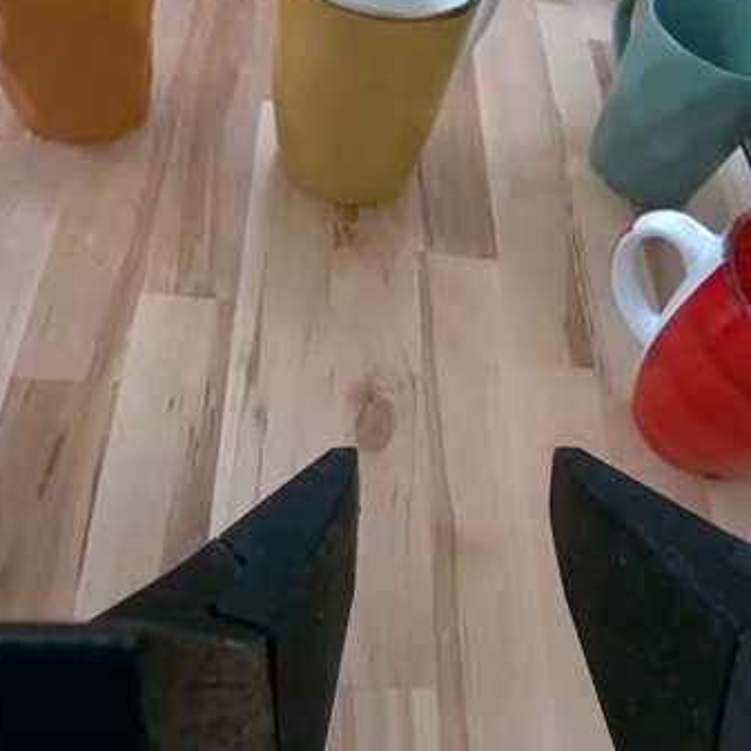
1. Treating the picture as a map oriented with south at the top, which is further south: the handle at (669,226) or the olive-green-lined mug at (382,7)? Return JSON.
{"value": "the olive-green-lined mug"}
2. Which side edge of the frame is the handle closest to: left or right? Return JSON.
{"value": "right"}
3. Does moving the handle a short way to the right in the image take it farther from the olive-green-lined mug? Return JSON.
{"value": "yes"}
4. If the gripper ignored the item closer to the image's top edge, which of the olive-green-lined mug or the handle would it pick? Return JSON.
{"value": "the handle"}
